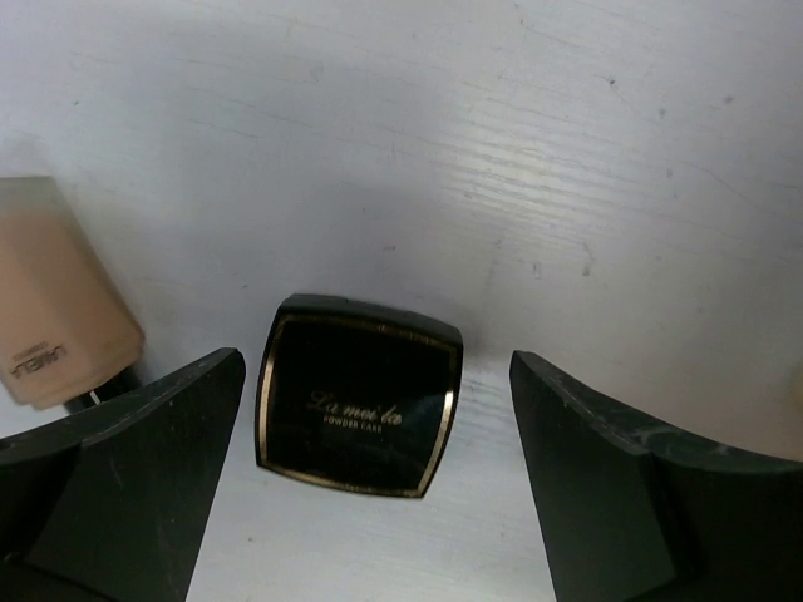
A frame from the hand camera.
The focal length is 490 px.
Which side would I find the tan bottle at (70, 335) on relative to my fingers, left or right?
Left
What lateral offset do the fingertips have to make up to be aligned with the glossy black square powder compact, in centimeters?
Left: 0.5 centimeters
